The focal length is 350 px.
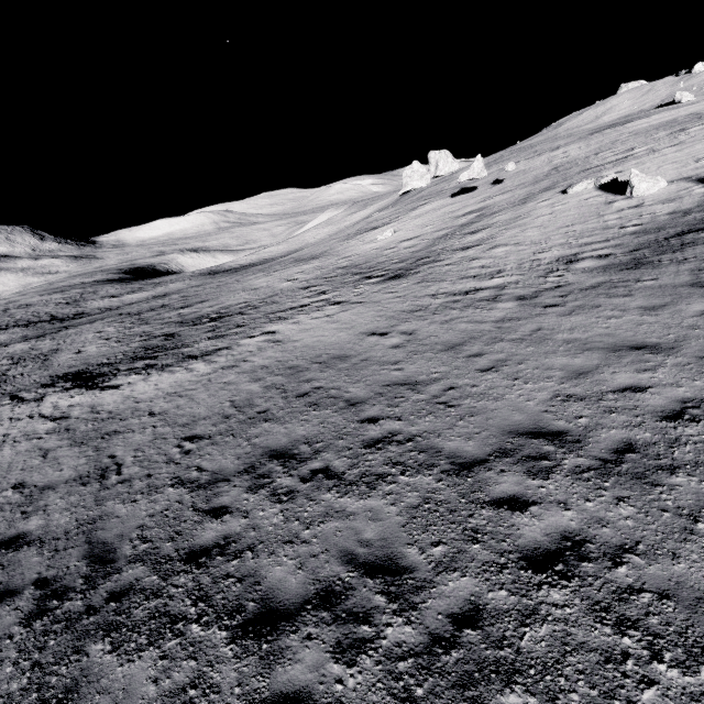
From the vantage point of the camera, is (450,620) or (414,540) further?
(414,540)

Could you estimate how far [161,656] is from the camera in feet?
16.4

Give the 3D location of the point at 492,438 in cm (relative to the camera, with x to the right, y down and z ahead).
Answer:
(294, 181, 737)

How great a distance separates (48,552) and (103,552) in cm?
155

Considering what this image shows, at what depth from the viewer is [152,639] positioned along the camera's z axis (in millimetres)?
5246

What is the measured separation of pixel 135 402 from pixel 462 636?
15.2 metres

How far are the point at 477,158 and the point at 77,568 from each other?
38632 mm

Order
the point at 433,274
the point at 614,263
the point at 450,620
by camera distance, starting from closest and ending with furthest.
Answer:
the point at 450,620 → the point at 614,263 → the point at 433,274

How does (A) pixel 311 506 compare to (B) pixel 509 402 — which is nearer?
(A) pixel 311 506

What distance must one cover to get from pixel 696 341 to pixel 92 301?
84.4 metres

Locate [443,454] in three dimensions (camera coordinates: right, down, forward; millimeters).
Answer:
(1906, 2134, 7305)

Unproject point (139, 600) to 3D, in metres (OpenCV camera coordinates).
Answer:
(-3.60, 4.19, 5.95)

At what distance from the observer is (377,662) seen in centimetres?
428

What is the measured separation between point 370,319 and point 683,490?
43.4ft

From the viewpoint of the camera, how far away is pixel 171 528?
739 cm

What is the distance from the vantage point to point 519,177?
3688cm

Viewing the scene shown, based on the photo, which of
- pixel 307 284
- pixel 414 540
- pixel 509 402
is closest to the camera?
pixel 414 540

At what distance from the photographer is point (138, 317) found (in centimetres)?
3812

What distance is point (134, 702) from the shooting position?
452 centimetres

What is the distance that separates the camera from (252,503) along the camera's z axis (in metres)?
7.50

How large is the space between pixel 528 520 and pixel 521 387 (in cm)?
399

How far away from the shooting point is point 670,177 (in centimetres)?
2003

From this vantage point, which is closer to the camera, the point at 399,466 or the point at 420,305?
the point at 399,466
